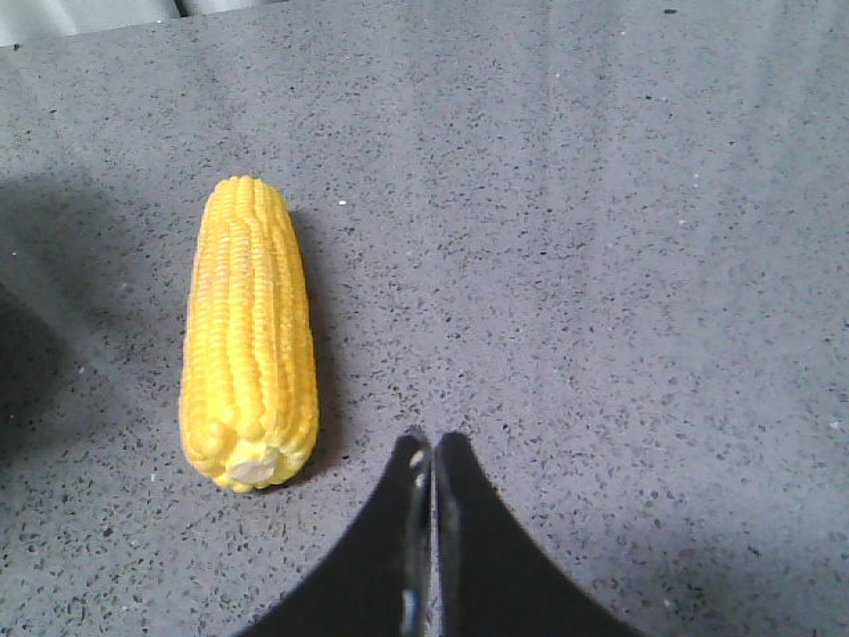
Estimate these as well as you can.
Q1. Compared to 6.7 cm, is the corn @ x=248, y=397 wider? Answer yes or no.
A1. No

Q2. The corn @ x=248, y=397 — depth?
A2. About 228 mm

